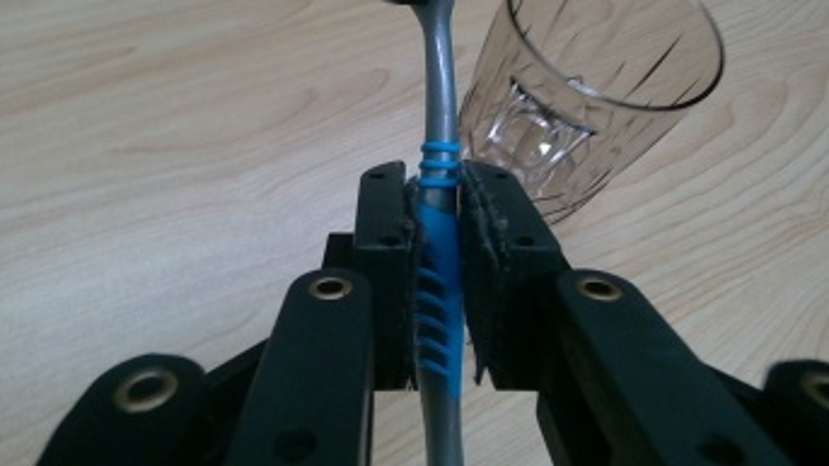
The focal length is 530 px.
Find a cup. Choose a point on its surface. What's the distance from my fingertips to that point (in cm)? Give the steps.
Where the fingertips would meet: pixel (426, 211), depth ≈ 11.4 cm
Cup: pixel (600, 61), depth ≈ 22.3 cm
Forward = object depth − fingertip depth = 22.3 − 11.4 = 10.9 cm
Right of the fingertips ≈ 8.4 cm
Down from the fingertips ≈ -5.7 cm
Total distance = √(forward² + right² + down²) = √(10.9² + 8.4² + (-5.7)²) = 14.9 cm
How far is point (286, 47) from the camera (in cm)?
28.1
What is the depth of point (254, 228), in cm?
22.9
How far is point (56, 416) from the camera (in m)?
0.183
